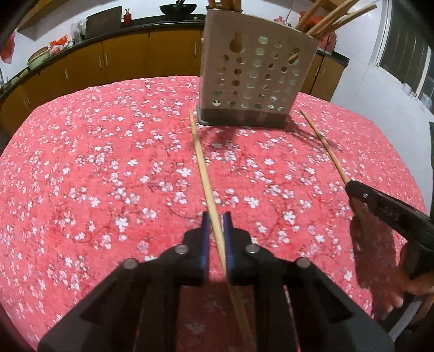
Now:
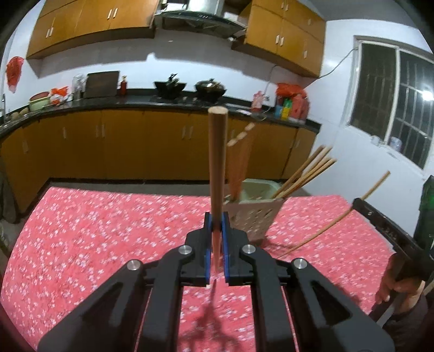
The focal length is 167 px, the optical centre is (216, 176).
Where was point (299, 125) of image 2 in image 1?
[325, 54]
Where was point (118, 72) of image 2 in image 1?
[120, 7]
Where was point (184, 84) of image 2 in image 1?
[194, 6]
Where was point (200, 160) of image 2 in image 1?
hidden
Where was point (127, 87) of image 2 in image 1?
[132, 18]
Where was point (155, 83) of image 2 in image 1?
[161, 7]
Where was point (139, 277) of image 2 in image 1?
on the gripper
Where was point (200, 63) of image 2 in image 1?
out of view
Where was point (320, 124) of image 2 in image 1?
[348, 59]
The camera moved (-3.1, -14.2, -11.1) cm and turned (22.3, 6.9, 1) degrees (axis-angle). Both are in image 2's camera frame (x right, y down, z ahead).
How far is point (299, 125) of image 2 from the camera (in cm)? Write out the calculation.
Match in image 1: (325, 54)
Lens distortion: too large to triangulate
Estimated depth ≈ 161.8 cm
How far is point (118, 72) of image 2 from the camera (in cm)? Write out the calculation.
Match in image 1: (120, 7)
Lens distortion: too large to triangulate
Estimated depth ≈ 127.3 cm
